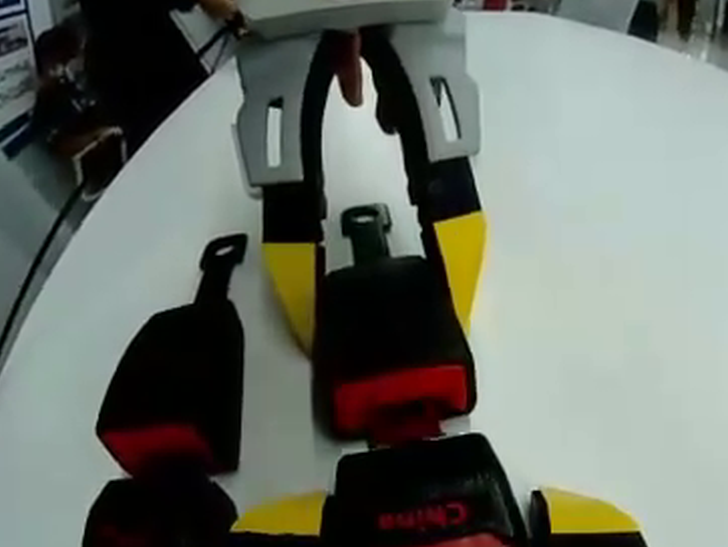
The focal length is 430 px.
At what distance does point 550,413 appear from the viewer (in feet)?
0.444

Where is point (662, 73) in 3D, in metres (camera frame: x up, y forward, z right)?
(0.381, 0.564, 0.516)

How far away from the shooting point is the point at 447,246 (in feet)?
0.529

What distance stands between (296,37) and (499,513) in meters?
0.176

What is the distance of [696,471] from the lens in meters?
0.101

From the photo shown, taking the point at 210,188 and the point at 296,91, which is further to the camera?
the point at 210,188

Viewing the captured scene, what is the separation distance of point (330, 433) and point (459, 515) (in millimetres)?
65

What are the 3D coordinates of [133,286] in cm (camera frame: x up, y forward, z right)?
(-0.5, 24.5, -14.9)

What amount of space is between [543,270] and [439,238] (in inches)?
2.75

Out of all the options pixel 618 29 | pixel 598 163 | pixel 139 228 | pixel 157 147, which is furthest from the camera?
pixel 618 29

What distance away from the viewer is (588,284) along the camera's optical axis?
183 millimetres

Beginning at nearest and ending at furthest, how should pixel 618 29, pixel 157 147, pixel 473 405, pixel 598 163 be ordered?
pixel 473 405, pixel 598 163, pixel 157 147, pixel 618 29

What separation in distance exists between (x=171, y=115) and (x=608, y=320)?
0.701m

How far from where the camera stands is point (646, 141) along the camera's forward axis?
314 mm

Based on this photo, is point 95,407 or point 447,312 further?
point 95,407

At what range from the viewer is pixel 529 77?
0.506 m

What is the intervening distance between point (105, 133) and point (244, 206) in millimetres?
1653

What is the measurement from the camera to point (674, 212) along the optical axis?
8.75 inches

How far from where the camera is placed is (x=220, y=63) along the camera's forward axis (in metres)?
0.918

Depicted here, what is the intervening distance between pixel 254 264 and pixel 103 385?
0.108 metres

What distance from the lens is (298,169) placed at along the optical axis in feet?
0.511

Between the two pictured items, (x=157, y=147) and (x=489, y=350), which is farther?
(x=157, y=147)

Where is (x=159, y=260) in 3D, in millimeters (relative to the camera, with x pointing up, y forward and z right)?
(11, 263, -137)
